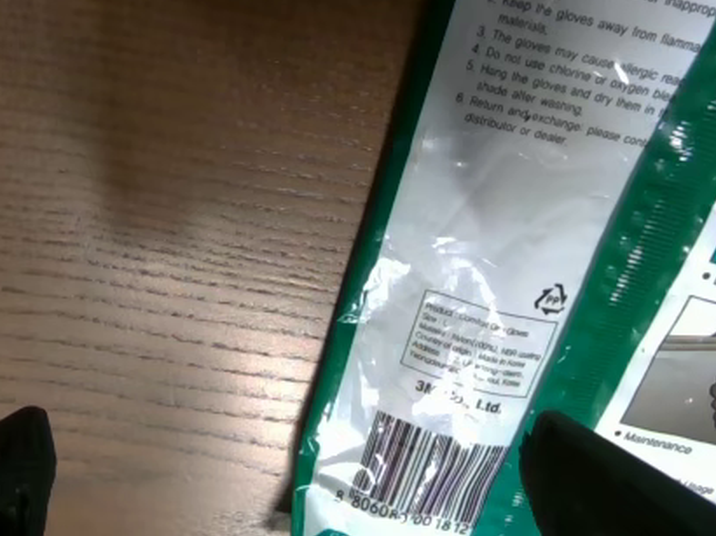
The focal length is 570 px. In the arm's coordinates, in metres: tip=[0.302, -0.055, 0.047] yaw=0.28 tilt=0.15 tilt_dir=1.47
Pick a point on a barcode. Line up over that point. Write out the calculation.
Barcode: pixel (426, 475)
Spot straight below the gripper: (270, 299)
Error right in the image ~ 0.042 m
Error up in the image ~ -0.045 m
Image right, in the arm's axes = (cos(yaw), sin(yaw)) = (cos(0.28), sin(0.28)) = (0.961, 0.276)
Image up, in the arm's axes = (-sin(yaw), cos(yaw)) = (-0.276, 0.961)
Move = error right * image right + error up * image up = 0.042 * (0.961, 0.276) + (-0.045) * (-0.276, 0.961) = (0.053, -0.032) m
Target = tip + move = (0.302, -0.055) + (0.053, -0.032) = (0.355, -0.087) m
Distance to move = sqrt(0.053**2 + (-0.032)**2) = 0.062 m
Lined up to begin with (within 0.02 m)? 0.062 >= 0.02, so no
